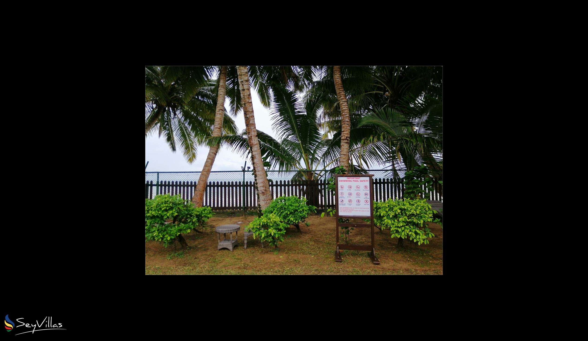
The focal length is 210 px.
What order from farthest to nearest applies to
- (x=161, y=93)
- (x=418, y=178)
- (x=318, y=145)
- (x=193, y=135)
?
(x=193, y=135) > (x=161, y=93) > (x=318, y=145) > (x=418, y=178)

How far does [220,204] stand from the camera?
26.4 feet

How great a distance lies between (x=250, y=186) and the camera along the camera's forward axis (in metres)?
7.92

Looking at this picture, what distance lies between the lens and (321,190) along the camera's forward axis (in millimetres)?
7395

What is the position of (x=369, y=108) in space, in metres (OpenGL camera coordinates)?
(3.69, 2.99, -10.21)

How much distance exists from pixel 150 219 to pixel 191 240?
1.41 m

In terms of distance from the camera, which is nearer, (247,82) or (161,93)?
(247,82)

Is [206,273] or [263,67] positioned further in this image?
[263,67]

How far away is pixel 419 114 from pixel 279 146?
14.4 feet

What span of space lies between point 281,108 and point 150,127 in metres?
8.60

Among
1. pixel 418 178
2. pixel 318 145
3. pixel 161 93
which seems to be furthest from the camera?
pixel 161 93

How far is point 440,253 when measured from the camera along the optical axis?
383 centimetres

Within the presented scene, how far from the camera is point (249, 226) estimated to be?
142 inches

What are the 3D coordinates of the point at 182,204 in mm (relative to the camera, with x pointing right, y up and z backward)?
(-2054, -623, -3854)

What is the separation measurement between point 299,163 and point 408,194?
3753 millimetres

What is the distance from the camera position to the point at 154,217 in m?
3.52

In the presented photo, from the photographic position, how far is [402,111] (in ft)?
21.2

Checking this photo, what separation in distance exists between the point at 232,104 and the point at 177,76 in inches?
91.9

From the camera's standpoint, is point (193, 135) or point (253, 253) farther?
point (193, 135)

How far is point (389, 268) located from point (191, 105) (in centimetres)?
1101

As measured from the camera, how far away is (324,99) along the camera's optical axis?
26.2ft

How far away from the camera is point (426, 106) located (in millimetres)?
4109

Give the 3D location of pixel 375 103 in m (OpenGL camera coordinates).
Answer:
(3.78, 3.11, -9.78)
